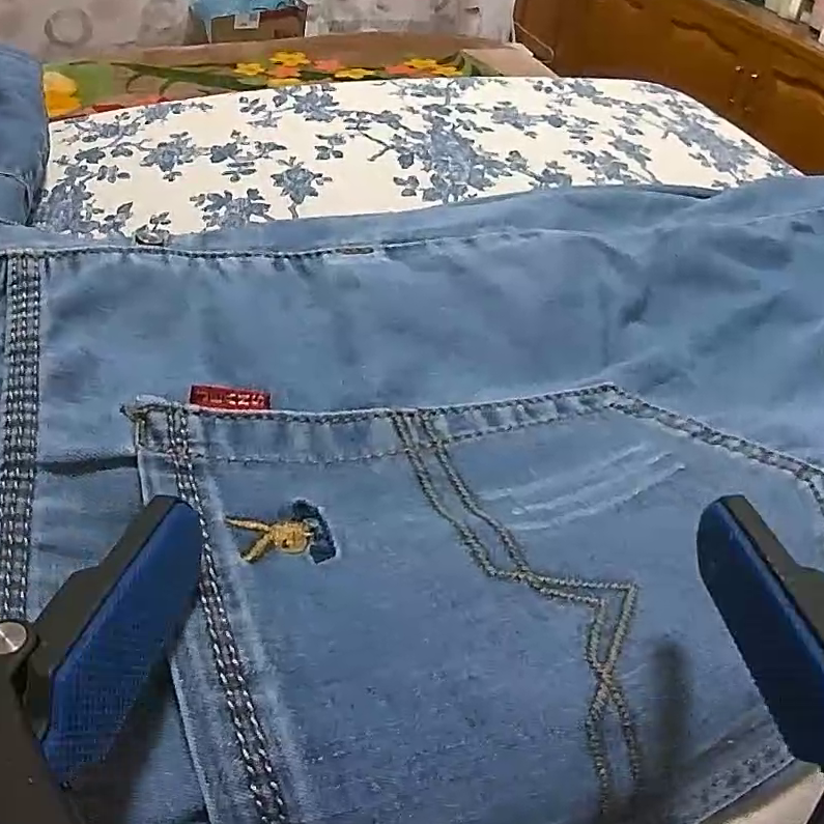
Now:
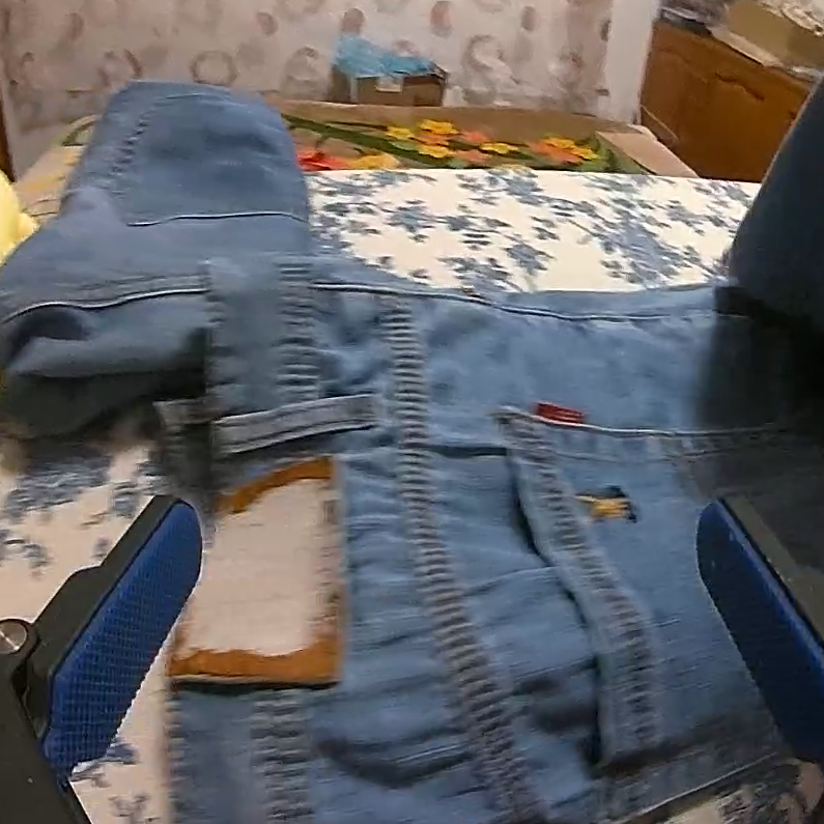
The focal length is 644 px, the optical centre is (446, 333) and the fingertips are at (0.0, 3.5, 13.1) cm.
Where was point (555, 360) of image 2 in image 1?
[253, 318]
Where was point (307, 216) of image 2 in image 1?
[44, 169]
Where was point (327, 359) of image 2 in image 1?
out of view
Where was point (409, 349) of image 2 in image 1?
[27, 329]
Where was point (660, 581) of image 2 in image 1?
[347, 658]
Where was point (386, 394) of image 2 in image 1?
out of view
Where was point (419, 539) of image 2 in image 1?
out of view
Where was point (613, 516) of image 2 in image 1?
[289, 551]
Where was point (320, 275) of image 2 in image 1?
out of view
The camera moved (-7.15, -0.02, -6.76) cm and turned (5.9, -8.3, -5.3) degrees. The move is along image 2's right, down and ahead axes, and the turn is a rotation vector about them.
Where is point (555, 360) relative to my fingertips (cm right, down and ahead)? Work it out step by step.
In image 1: (253, 318)
Lens distortion: small
Corrected for the turn = (253, 318) rotated by (-5.9, 8.3, 5.3) degrees = (350, 371)
Shift in x = 350 - 555 = -205 px
Pixels from centre = 350 - 446 = -96 px
Depth = (focal length · move right - pixels from centre · move ahead) / shift = (644 · (-7.15) - (-96) · (-6.76)) / (-205) = (-4604.6 - 648.96) / (-205) = -5253.56 / (-205) = 25.6 cm
Right of the camera = (x - centre x) · depth / focal length = (555 - 446) · 25.6 / 644 = 4.3 cm
Down from the camera = (y - centre y) · depth / focal length = (360 - 333) · 25.6 / 644 = 1.1 cm
From the fingertips = (right, down, depth) - fingertips = (4.3, 1.1, 25.6) - (0.0, 3.5, 13.1) = (4.3, -2.4, 12.5) cm
Between the fingers? no
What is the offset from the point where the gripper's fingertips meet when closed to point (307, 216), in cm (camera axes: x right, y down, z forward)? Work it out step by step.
In image 1: (44, 169)
Lens distortion: too large to triangulate
Estimated depth ≈ 32.6 cm
Right of the camera ≈ -7.2 cm
Down from the camera ≈ -6.1 cm
From the fingertips = (right, down, depth) - fingertips = (-7.2, -6.1, 32.6) - (0.0, 3.5, 13.1) = (-7.2, -9.6, 19.5) cm
Between the fingers? no
